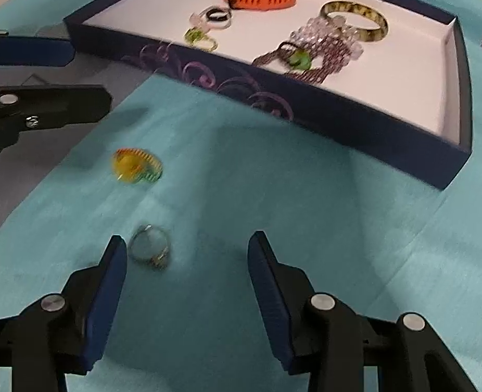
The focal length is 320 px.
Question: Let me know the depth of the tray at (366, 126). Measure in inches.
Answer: approx. 5.7in

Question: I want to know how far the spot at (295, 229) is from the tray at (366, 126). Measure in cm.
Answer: approx. 6.1cm

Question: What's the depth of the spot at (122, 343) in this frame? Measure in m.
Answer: approx. 0.110m

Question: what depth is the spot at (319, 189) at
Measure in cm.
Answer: approx. 15.0cm

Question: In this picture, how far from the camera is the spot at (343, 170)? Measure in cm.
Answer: approx. 15.6cm

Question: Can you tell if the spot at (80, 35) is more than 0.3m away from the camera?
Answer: no

